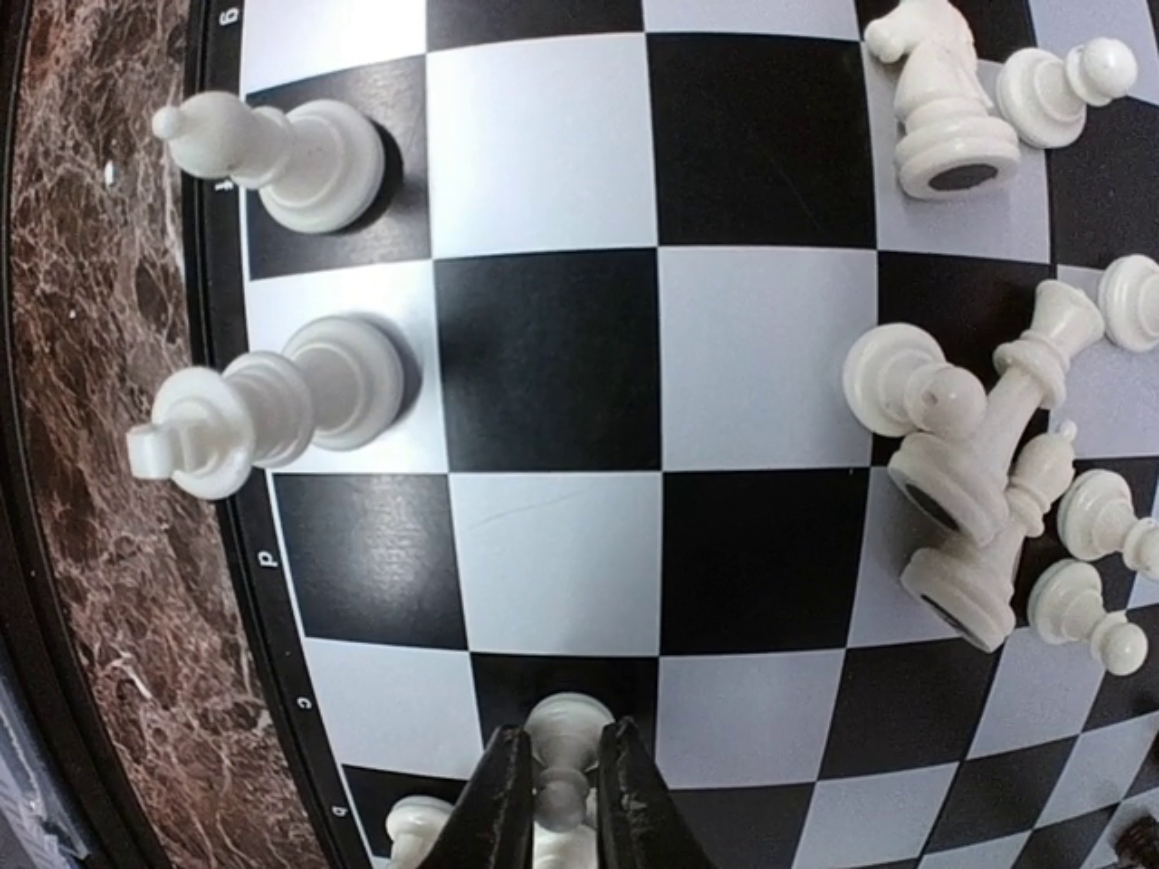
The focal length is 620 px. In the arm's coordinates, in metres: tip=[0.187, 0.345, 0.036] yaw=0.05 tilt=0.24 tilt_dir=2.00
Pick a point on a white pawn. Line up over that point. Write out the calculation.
White pawn: pixel (571, 712)
Spot straight below the gripper: (569, 724)
Error right in the picture ≈ 0.001 m
Error up in the picture ≈ 0.008 m
Picture right, in the arm's axes = (cos(yaw), sin(yaw)) = (cos(0.05), sin(0.05)) = (0.999, 0.050)
Picture up, in the arm's axes = (-sin(yaw), cos(yaw)) = (-0.050, 0.999)
Move = error right × picture right + error up × picture up = 0.001 × (0.999, 0.050) + 0.008 × (-0.050, 0.999) = (0.001, 0.008) m
New position = tip + move = (0.187, 0.345) + (0.001, 0.008) = (0.188, 0.353) m
Length of the move = √(0.001² + 0.008²) = 0.008 m
Lined up before the move (within 0.02 m)? 0.008 < 0.02, so yes
